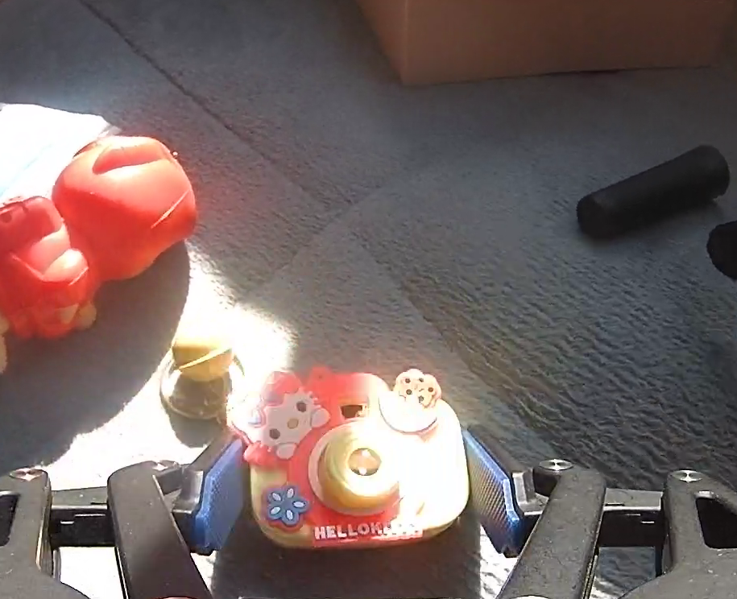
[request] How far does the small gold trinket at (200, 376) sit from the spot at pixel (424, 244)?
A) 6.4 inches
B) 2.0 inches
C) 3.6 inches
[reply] C) 3.6 inches
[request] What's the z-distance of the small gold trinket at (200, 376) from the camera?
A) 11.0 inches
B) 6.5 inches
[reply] B) 6.5 inches
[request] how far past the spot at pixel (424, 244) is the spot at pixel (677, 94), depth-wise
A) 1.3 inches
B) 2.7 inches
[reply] B) 2.7 inches
